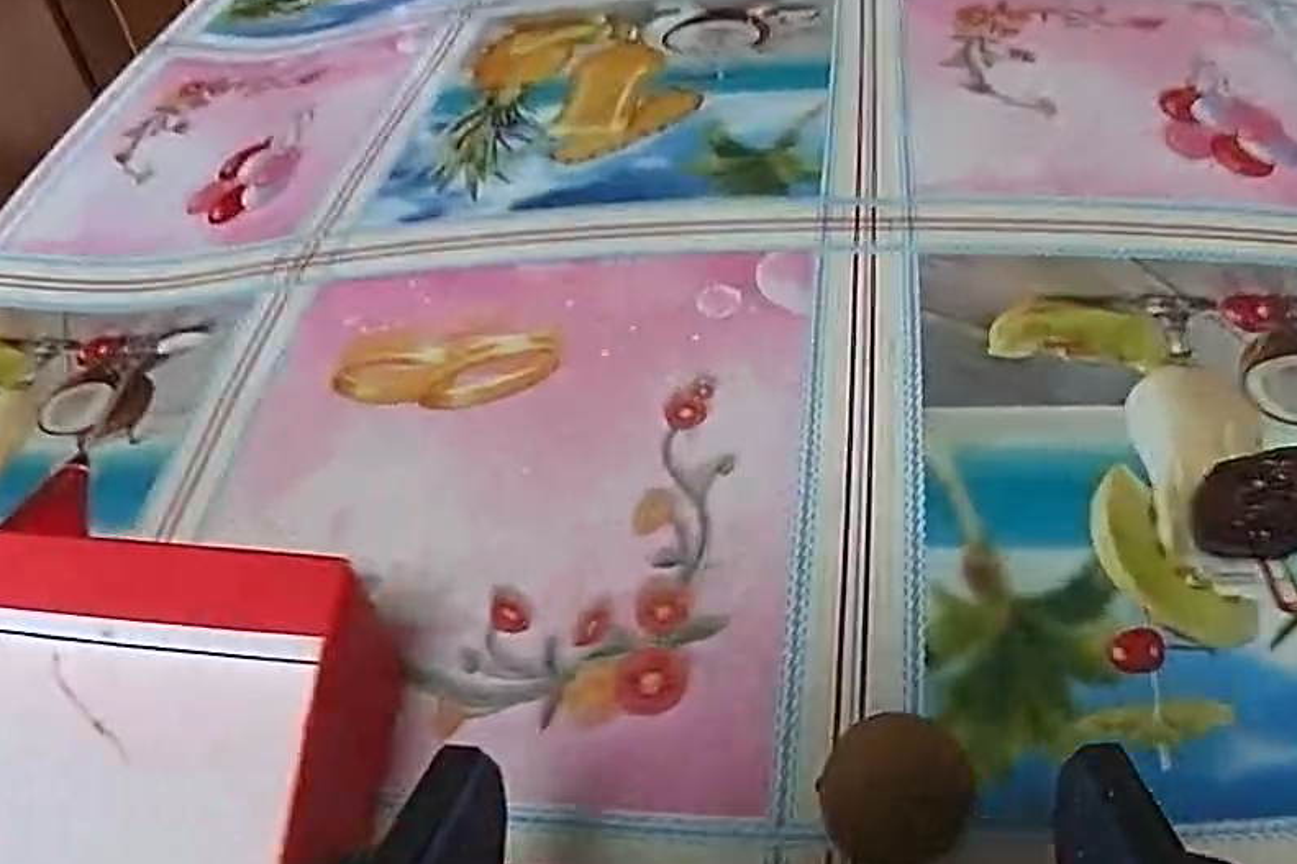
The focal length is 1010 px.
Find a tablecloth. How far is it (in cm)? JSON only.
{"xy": [541, 446], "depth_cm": 19.3}
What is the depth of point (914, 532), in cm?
17.3
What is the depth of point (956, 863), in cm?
13.7
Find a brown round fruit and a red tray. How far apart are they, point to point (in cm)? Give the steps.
Brown round fruit: pixel (894, 815), depth ≈ 12.9 cm
Red tray: pixel (336, 643), depth ≈ 13.6 cm
Difference in the image plane ≈ 8.2 cm
Depth difference = 13.6 - 12.9 = 0.7 cm
Total distance = sqrt(difference in the image plane^2 + depth difference^2) = sqrt(8.2^2 + 0.7^2) = 8.2 cm
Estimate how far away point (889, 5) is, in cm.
29.8
